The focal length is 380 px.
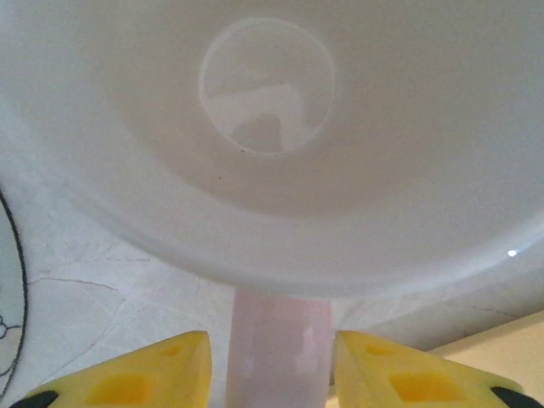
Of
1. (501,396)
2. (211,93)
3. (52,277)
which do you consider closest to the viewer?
(501,396)

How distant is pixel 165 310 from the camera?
147 mm

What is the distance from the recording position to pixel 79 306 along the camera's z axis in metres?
0.144

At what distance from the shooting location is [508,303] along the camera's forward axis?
0.159m

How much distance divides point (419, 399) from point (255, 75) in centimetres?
8.6

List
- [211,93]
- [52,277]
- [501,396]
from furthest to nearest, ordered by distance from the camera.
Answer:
[52,277]
[211,93]
[501,396]

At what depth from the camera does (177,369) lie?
69 millimetres

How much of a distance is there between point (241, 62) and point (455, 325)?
5.36 inches

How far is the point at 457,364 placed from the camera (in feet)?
0.234

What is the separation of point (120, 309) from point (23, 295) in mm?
36

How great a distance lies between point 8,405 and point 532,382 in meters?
0.217

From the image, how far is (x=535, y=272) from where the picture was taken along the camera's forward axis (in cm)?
16.0

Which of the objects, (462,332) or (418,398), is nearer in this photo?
(418,398)

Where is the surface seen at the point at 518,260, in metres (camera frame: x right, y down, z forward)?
(0.105, 0.024, 0.159)

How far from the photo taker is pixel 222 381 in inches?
5.98

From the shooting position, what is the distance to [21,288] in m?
0.141

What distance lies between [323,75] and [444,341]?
124mm

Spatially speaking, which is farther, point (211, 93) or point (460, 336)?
point (460, 336)

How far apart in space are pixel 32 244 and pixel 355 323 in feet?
0.430

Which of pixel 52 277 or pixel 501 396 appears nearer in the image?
pixel 501 396

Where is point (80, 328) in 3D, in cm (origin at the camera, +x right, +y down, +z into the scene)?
(-7.5, 4.9, 14.5)

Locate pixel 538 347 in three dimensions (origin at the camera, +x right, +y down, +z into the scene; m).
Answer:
(0.114, 0.061, 0.159)

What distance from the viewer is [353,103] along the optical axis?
0.312 feet
